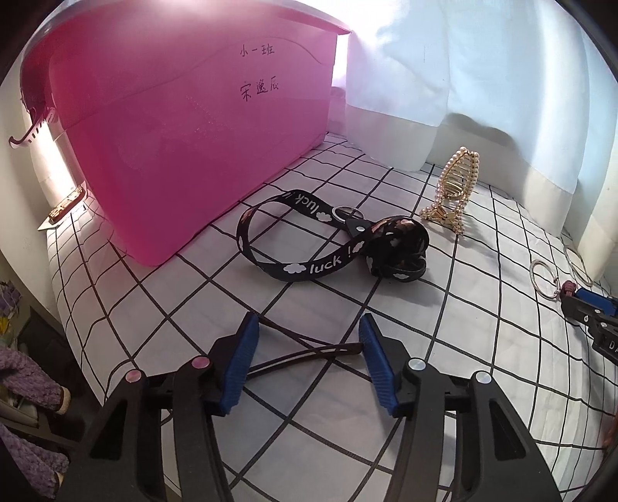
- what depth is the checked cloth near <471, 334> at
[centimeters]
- around 11.8 centimeters
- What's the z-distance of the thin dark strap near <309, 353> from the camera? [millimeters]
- around 118 millimeters
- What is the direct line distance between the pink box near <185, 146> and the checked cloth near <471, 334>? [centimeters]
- around 21.9 centimeters
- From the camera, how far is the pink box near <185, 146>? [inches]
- around 5.0 inches
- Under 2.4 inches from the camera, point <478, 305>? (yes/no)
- no
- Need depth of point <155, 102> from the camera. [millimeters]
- around 89 millimeters
